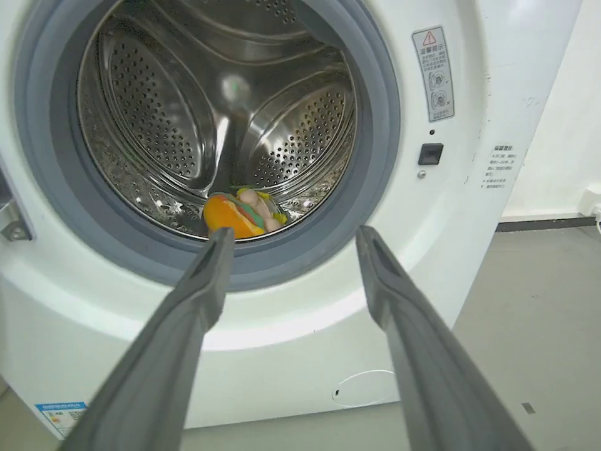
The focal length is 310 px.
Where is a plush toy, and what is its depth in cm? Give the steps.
Location: (246, 212)
Endpoints: (204, 220), (277, 207)
Size in the image = √((277 − 204)² + (220 − 207)²) = 74 px
Actual size ≈ 13.5 cm
Distance from the camera = focal length × actual size ÷ size in the image = 310 × 13.5 ÷ 74 = 56.6 cm
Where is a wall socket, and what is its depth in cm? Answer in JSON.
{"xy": [597, 195], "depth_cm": 99.7}
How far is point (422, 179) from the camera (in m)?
0.33
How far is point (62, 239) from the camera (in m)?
0.30
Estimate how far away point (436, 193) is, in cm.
33.3
